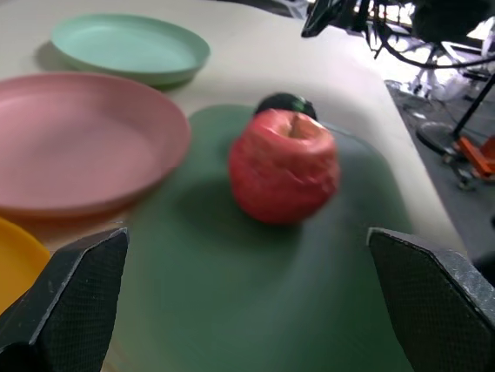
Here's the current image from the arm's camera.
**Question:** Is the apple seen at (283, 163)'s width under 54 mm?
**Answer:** no

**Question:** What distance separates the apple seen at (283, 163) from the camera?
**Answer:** It's roughly 204 mm from the lens.

